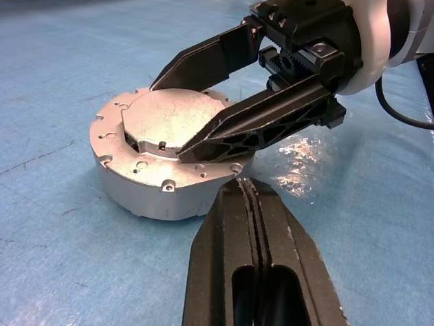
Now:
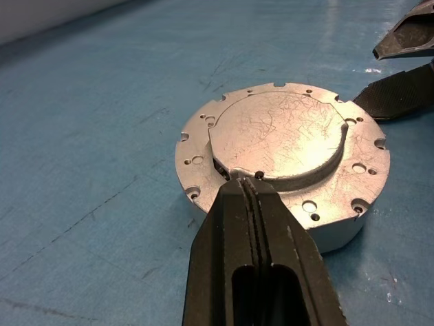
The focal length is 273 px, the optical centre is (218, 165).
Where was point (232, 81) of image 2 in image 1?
hidden
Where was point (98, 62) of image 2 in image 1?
[55, 42]
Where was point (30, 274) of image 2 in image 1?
out of view
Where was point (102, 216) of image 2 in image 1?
[34, 167]
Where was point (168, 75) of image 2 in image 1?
[121, 66]
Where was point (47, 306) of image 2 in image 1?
out of view
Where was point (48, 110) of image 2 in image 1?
out of view
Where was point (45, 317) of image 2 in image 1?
out of view
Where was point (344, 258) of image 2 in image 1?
hidden
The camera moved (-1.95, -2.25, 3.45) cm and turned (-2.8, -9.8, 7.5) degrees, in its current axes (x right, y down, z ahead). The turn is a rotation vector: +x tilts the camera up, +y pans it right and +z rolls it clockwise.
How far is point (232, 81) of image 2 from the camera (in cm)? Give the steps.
In image 1: hidden, so can't triangulate
Estimated depth ≈ 25.0 cm
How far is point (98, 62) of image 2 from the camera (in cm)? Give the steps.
In image 1: (55, 42)
Lens distortion: small
Without the rotation = (55, 42) rotated by (2.8, 9.8, -7.5) degrees = (96, 55)
Disparity in y = 55 - 62 = -7 px, too small to triangulate
Estimated depth ≈ 32.8 cm
